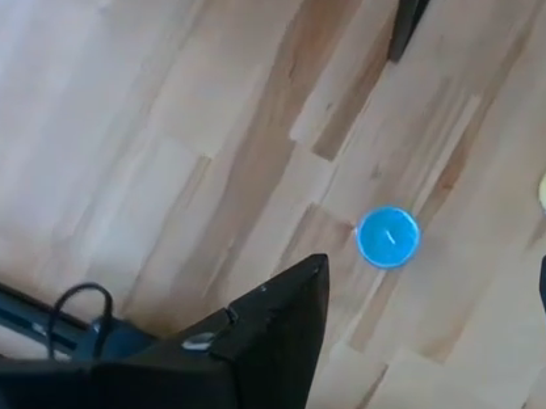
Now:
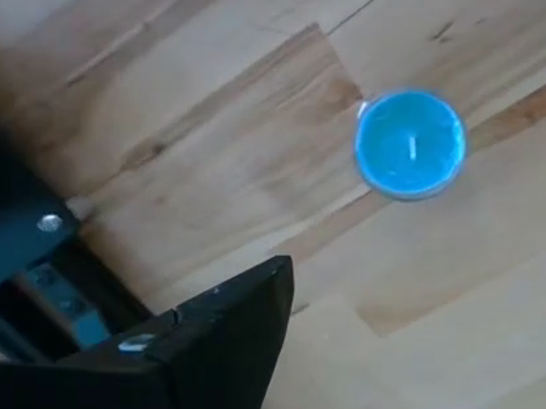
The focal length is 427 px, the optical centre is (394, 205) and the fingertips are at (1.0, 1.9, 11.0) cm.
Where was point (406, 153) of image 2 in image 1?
[389, 241]
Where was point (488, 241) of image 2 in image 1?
[468, 266]
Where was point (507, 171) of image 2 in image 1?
[453, 221]
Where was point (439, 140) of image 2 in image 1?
[401, 226]
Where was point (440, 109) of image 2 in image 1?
[393, 212]
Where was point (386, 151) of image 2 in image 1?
[379, 246]
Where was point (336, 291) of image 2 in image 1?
[400, 346]
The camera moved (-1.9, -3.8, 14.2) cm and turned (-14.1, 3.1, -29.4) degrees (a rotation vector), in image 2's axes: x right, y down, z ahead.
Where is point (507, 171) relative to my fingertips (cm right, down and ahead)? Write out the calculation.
Same point in image 1: (453, 221)
Lens distortion: small
Corrected for the turn = (453, 221) rotated by (14.1, -3.1, 29.4) degrees = (442, 141)
Disparity in x = 442 - 507 = -65 px
Pixels from centre = 442 - 394 = 48 px
Depth = (focal length * move right - pixels from centre * move ahead) / disparity = (427 * (-1.9) - 48 * 14.2) / (-65) = (-811.3 - 681.6) / (-65) = -1492.9 / (-65) = 23.0 cm
Right of the camera = (x - centre x) * depth / focal length = (507 - 394) * 23.0 / 427 = 6.1 cm
Down from the camera = (y - centre y) * depth / focal length = (171 - 205) * 23.0 / 427 = -1.8 cm
Offset = (right, down, depth) - fingertips = (6.1, -1.8, 23.0) - (1.0, 1.9, 11.0) = (5.1, -3.7, 12.0) cm
Would closing now pinch that exact spot? no
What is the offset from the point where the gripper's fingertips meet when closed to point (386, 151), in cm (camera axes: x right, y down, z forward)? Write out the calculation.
Same point in image 1: (379, 246)
Lens distortion: small
Corrected for the turn = (379, 246) rotated by (14.1, -3.1, 29.4) degrees = (365, 126)
Disparity in y = 126 - 151 = -25 px
Pixels from centre = 126 - 205 = -79 px
Depth = (focal length * move down - pixels from centre * move ahead) / disparity = (427 * (-3.8) - (-79) * 14.2) / (-25) = (-1622.6 - (-1121.8)) / (-25) = -500.8 / (-25) = 20.0 cm
Right of the camera = (x - centre x) * depth / focal length = (386 - 394) * 20.0 / 427 = -0.4 cm
Down from the camera = (y - centre y) * depth / focal length = (151 - 205) * 20.0 / 427 = -2.5 cm
Offset = (right, down, depth) - fingertips = (-0.4, -2.5, 20.0) - (1.0, 1.9, 11.0) = (-1.4, -4.4, 9.0) cm
Would closing now pinch that exact spot? no
